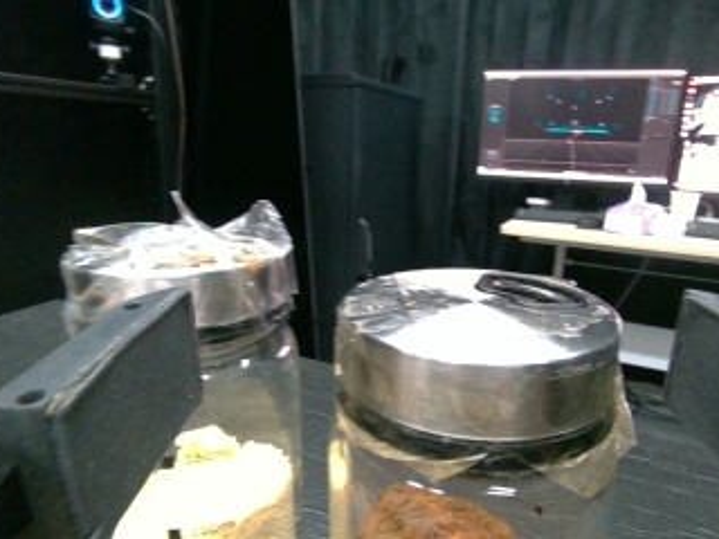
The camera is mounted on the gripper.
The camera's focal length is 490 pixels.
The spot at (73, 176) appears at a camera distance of 1.24 m.
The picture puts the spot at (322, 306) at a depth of 1.64 m.
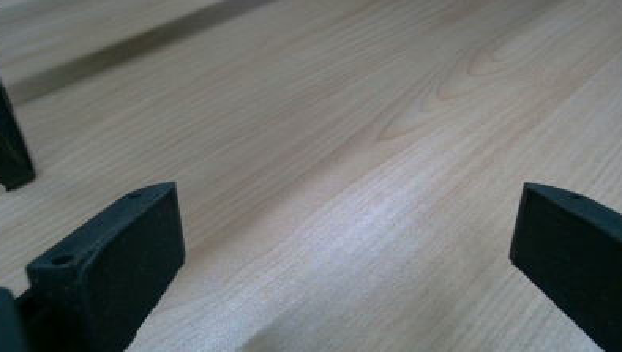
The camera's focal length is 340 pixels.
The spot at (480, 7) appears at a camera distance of 0.25 m.
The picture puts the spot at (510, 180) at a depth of 0.14 m.
